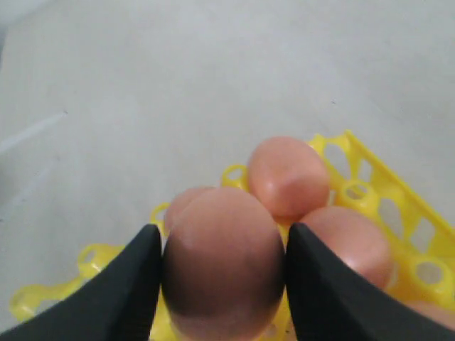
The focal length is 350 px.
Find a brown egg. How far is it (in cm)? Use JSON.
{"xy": [223, 257], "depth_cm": 10.4}
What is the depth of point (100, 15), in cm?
55.6
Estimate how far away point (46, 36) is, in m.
0.565
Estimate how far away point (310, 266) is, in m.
0.091
